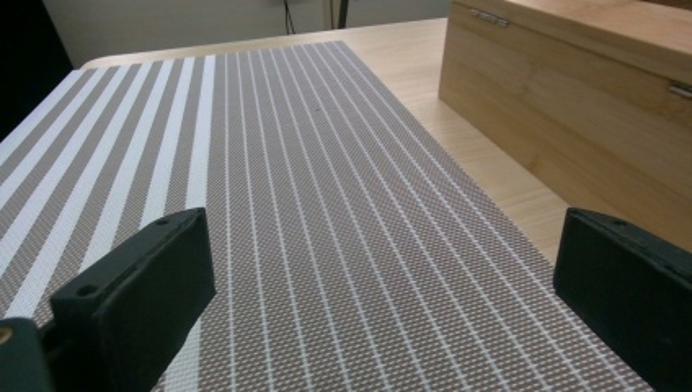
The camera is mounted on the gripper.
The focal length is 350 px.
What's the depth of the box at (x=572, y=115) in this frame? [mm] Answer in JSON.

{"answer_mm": 177}

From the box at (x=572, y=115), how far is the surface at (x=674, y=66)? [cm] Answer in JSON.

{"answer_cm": 4.9}

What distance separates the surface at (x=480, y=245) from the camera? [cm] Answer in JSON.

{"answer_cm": 16.9}

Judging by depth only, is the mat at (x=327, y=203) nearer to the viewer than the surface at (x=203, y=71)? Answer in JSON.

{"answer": true}

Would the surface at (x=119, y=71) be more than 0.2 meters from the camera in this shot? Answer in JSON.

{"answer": true}

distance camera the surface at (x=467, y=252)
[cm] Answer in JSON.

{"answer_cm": 16.6}

